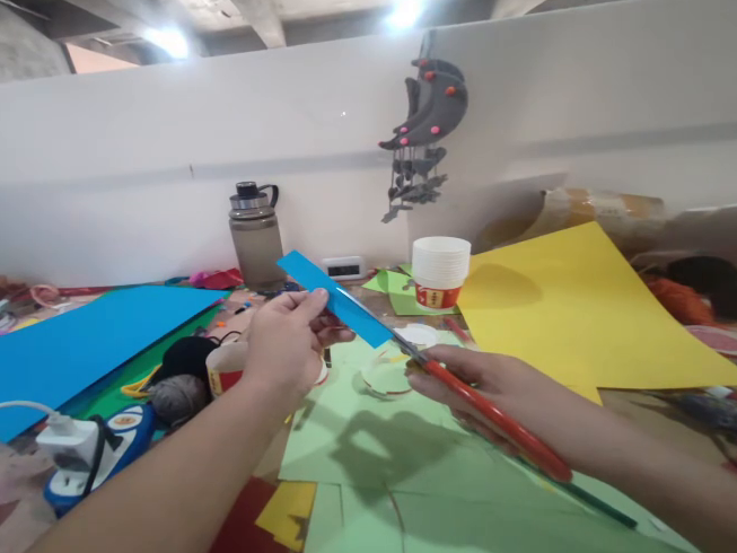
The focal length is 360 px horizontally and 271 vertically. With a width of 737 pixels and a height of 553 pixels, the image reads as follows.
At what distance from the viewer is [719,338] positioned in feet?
1.589

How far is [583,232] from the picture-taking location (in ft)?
1.777

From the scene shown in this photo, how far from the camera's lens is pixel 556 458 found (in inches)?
9.23

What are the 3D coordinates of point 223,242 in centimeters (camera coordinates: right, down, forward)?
(-26.9, -8.3, 61.5)

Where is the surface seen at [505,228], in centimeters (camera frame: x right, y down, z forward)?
(22.3, -11.1, 66.8)

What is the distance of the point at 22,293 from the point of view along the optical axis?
1.881ft

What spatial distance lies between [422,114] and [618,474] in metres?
0.466

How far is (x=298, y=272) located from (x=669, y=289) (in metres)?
0.513

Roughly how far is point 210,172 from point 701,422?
0.695 metres

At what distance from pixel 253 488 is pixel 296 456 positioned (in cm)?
4.3

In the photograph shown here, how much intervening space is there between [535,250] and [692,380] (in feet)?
0.758

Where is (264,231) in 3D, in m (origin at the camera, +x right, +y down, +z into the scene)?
(-0.178, -0.100, 0.580)

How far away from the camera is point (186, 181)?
562 millimetres

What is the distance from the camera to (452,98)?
422 millimetres

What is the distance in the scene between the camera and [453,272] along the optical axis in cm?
50.9

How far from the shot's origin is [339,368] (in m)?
0.420

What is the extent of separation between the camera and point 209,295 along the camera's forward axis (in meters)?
0.582

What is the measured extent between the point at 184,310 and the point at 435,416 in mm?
390
